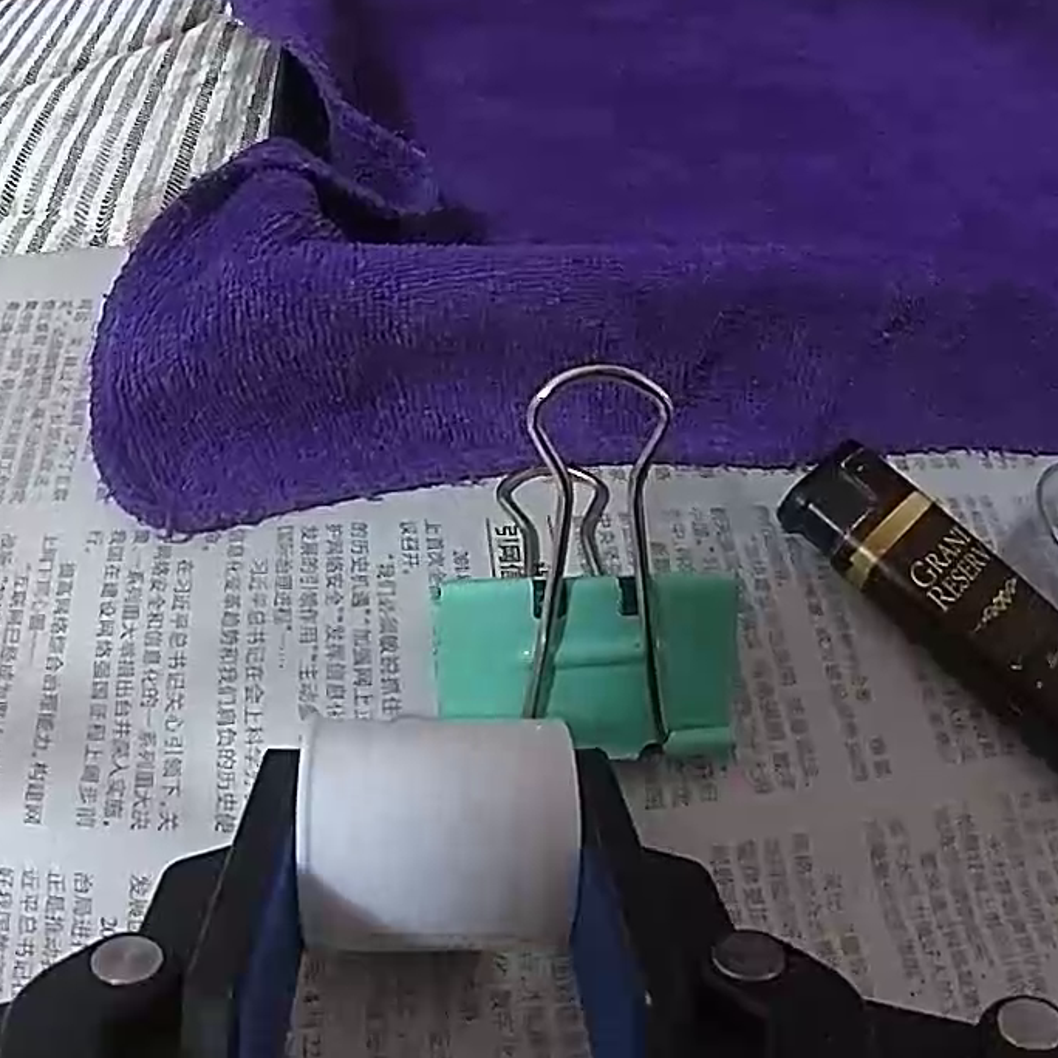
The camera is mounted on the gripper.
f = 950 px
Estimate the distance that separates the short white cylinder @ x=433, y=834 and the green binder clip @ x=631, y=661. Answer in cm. 4cm
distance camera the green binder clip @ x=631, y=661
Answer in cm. 12cm
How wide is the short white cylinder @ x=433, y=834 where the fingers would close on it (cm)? 3cm
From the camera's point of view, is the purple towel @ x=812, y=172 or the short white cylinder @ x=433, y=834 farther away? the purple towel
